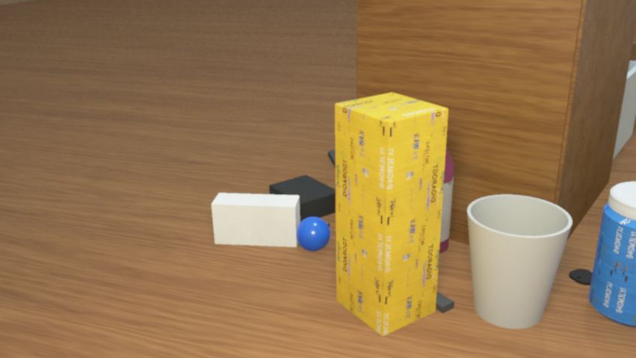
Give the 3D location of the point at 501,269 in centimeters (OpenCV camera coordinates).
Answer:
(16.2, 8.0, 52.9)

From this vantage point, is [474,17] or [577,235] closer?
[474,17]

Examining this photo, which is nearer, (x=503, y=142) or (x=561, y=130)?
(x=561, y=130)

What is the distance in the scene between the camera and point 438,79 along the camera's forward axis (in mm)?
664

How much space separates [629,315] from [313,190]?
39.7cm

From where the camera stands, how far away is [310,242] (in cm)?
68.0

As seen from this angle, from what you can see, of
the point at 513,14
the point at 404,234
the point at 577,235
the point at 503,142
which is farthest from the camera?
the point at 577,235

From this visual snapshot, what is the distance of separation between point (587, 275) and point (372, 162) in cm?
29.7

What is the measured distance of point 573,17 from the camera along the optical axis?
22.13 inches

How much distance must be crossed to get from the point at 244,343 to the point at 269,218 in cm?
18.9

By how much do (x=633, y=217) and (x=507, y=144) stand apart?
15.7 cm

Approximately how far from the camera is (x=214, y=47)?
79.99 inches

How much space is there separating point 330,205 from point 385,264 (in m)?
0.273

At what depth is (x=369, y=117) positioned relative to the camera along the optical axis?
491 millimetres

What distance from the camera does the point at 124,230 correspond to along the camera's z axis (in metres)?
0.759

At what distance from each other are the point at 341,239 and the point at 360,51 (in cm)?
25.4

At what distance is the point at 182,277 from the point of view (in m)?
0.653

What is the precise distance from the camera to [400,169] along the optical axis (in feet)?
1.626

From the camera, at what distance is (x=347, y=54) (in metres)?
1.874

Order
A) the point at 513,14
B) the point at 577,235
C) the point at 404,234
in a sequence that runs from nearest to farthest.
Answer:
the point at 404,234 → the point at 513,14 → the point at 577,235

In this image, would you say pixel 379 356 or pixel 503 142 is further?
pixel 503 142

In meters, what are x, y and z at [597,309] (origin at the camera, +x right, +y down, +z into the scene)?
(0.266, 0.124, 0.569)

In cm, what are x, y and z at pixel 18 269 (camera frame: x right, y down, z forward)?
(-33.4, 10.1, 67.5)
